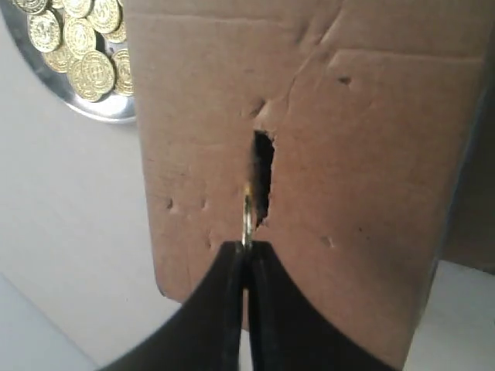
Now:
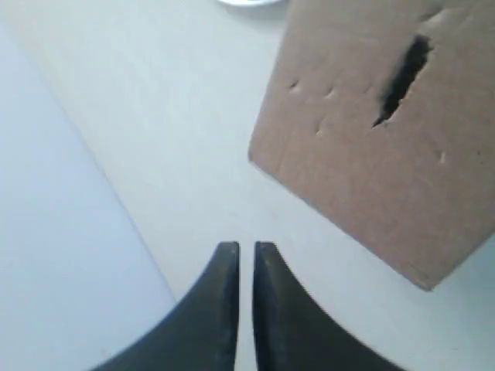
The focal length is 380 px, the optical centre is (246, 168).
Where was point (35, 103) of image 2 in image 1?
out of view
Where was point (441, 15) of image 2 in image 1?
[267, 108]
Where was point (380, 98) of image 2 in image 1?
[251, 198]
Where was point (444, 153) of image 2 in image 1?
[330, 238]
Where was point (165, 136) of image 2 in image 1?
[104, 273]
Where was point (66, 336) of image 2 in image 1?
out of view
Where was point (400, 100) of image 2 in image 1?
[268, 195]
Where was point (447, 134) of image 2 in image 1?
[324, 218]
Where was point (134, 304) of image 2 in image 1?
out of view
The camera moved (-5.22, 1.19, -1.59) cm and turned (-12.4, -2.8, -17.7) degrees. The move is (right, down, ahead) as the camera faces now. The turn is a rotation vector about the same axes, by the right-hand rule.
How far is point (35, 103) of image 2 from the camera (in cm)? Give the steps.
Match in image 1: out of view, so can't triangulate
Estimated depth ≈ 56.7 cm
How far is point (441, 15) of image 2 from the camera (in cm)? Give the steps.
Match in image 1: (267, 108)
Lens distortion: small
Without the rotation = (267, 108) rotated by (12.4, 2.8, 17.7) degrees = (319, 33)
Disparity in x = 319 - 441 = -122 px
Pixels from centre = 319 - 246 = 73 px
Depth = (focal length * move right - pixels from centre * move ahead) / disparity = (380 * (-5.22) - 73 * (-1.59)) / (-122) = (-1983.6 - (-116.07)) / (-122) = -1867.53 / (-122) = 15.3 cm
